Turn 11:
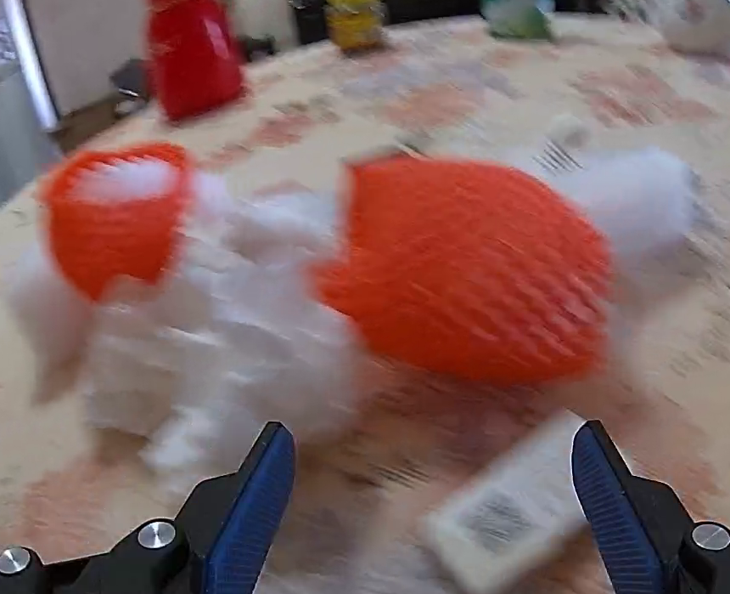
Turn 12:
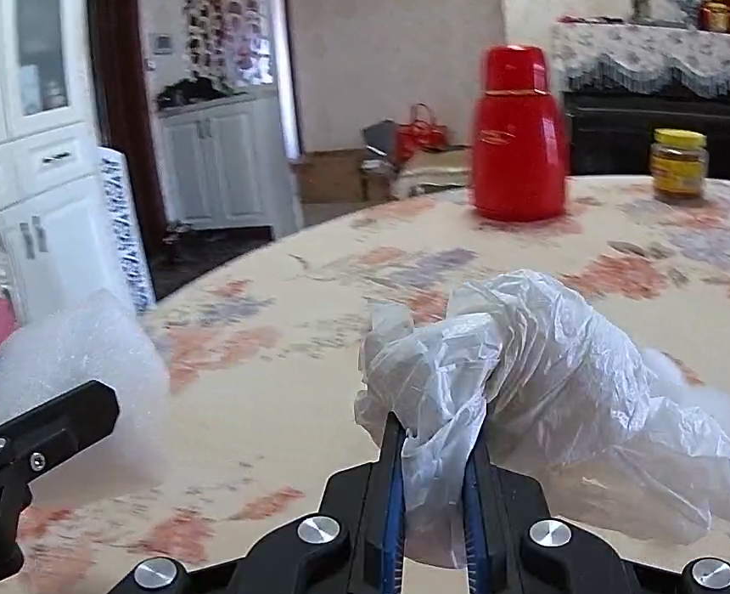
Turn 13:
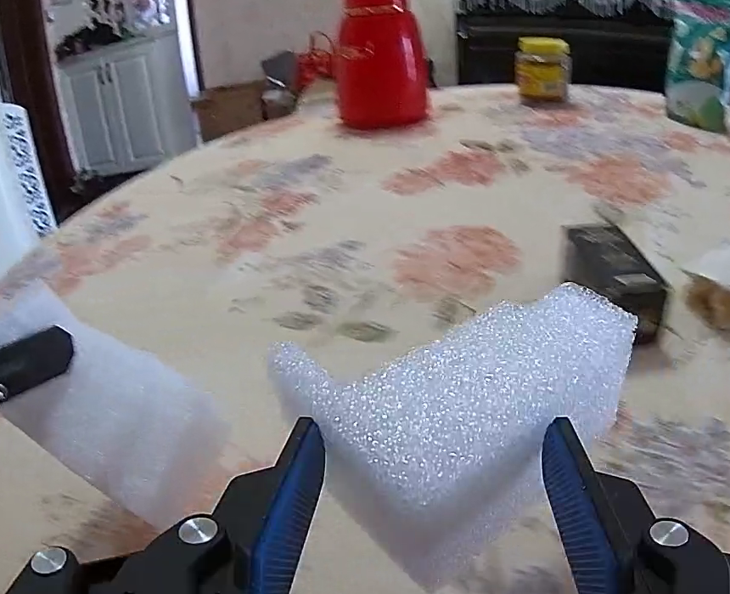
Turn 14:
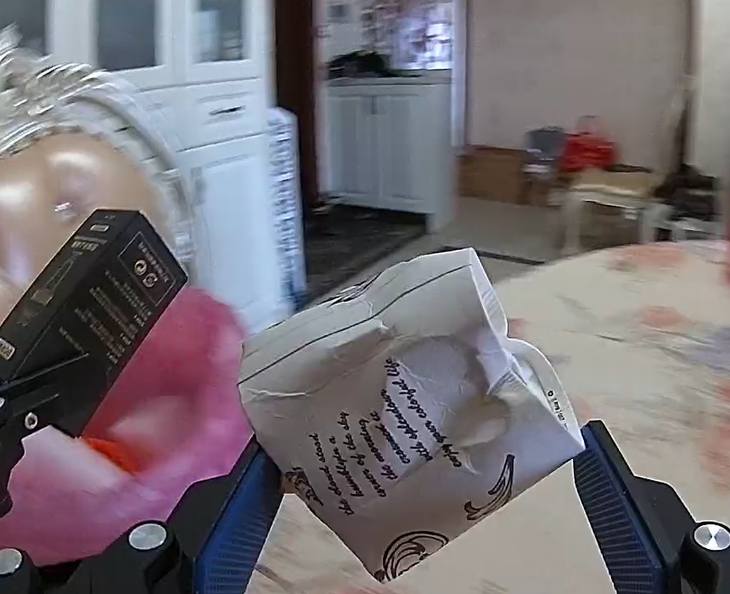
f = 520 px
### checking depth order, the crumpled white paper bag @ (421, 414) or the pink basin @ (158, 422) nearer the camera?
The crumpled white paper bag

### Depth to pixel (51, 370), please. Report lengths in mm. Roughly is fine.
158 mm

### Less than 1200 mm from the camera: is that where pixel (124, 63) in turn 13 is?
No

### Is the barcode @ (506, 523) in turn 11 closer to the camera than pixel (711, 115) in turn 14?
Yes

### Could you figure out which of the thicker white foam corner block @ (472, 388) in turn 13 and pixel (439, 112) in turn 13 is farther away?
Pixel (439, 112) in turn 13

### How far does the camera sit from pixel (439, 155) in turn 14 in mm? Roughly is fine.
3154 mm

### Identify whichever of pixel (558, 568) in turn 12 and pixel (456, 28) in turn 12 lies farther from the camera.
Pixel (456, 28) in turn 12

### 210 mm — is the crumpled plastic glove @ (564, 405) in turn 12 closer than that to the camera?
Yes

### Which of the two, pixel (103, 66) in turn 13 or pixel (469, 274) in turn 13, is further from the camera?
Pixel (103, 66) in turn 13

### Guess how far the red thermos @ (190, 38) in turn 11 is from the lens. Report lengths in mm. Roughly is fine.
628 mm

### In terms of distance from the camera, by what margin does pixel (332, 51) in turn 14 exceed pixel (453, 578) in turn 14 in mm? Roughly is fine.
3028 mm

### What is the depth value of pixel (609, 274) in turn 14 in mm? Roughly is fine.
584 mm

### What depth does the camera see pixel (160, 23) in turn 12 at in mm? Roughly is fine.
3091 mm

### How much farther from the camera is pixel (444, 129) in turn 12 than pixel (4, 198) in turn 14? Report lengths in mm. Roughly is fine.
3522 mm

